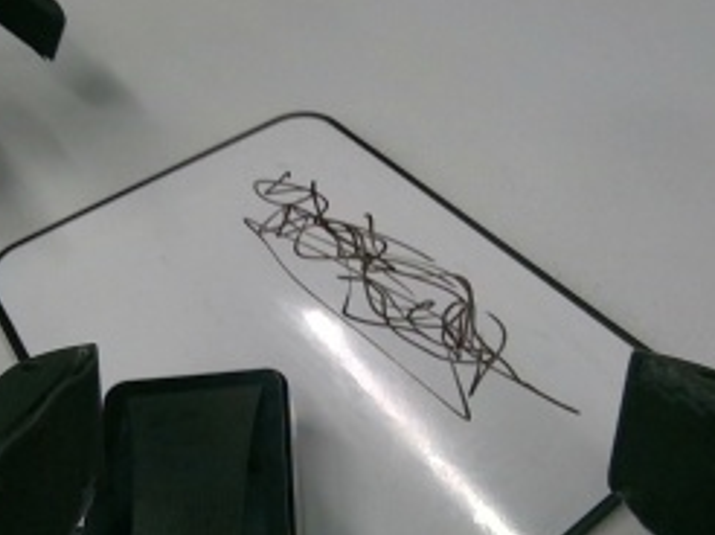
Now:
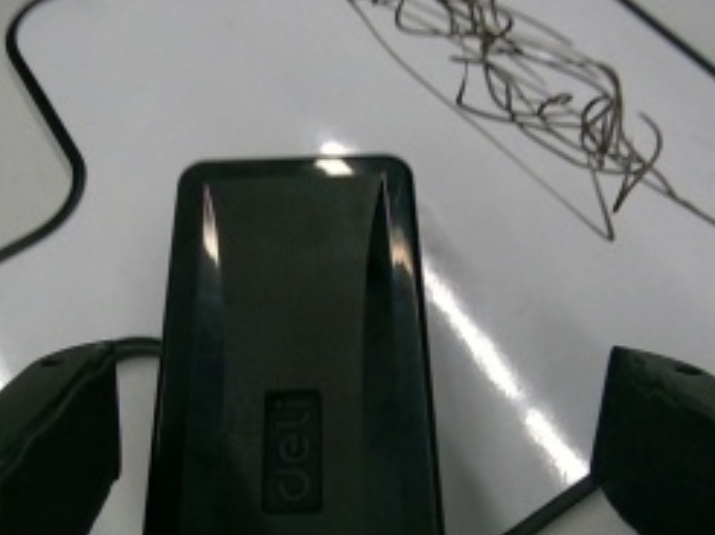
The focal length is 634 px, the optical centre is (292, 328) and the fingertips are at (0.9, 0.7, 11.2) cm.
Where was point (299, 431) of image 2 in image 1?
out of view
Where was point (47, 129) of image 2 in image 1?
[11, 351]
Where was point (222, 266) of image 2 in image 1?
[133, 466]
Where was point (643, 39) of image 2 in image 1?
[489, 253]
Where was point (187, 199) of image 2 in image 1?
[111, 412]
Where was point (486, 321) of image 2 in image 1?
[367, 495]
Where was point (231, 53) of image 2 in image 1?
[163, 283]
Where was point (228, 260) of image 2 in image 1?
[138, 461]
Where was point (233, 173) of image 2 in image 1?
[146, 390]
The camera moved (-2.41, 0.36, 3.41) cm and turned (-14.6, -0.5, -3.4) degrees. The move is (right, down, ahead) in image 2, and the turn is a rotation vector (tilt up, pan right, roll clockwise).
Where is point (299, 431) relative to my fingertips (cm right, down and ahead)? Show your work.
Match in image 1: out of view, so can't triangulate
Depth by eye ≈ 10.8 cm
Right of the camera = (x - centre x) * depth / focal length = (299 - 292) * 10.8 / 634 = 0.1 cm
Down from the camera = (y - centre y) * depth / focal length = (431 - 328) * 10.8 / 634 = 1.8 cm
Offset = (right, down, depth) - fingertips = (0.1, 1.8, 10.8) - (0.9, 0.7, 11.2) = (-0.8, 1.1, -0.4) cm
Between the fingers? yes
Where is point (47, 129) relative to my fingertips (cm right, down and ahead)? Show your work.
Match in image 1: (11, 351)
Lens distortion: small
Without the rotation = (11, 351) rotated by (14.6, 0.5, 3.4) degrees = (14, 170)
Parallax in y = 170 - 129 = 41 px
Pixels from centre = 170 - 328 = -158 px
Depth = (focal length * move down - pixels from centre * move ahead) / parallax = (634 * 0.36 - (-158) * 3.41) / 41 = (228.24 - (-538.78)) / 41 = 767.02 / 41 = 18.7 cm
Right of the camera = (x - centre x) * depth / focal length = (47 - 292) * 18.7 / 634 = -7.2 cm
Down from the camera = (y - centre y) * depth / focal length = (129 - 328) * 18.7 / 634 = -5.9 cm
Offset = (right, down, depth) - fingertips = (-7.2, -5.9, 18.7) - (0.9, 0.7, 11.2) = (-8.1, -6.6, 7.5) cm
Between the fingers? no
